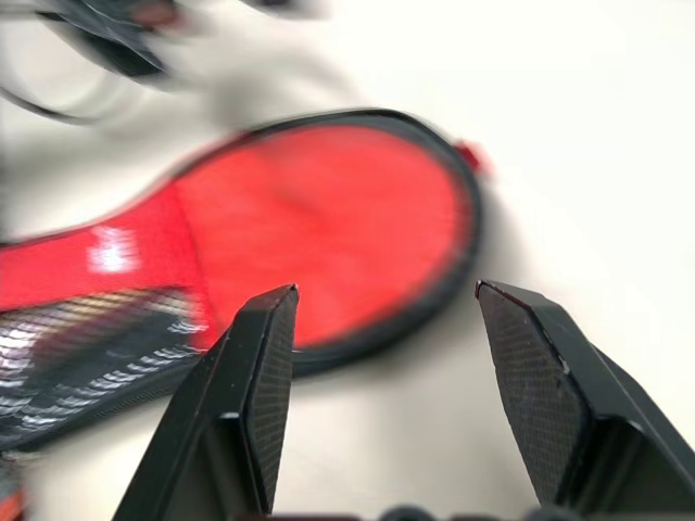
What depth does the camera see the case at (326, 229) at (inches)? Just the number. 8.6
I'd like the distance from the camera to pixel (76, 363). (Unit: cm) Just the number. 18.8
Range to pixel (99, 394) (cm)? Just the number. 17.8
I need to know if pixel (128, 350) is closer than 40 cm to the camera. yes
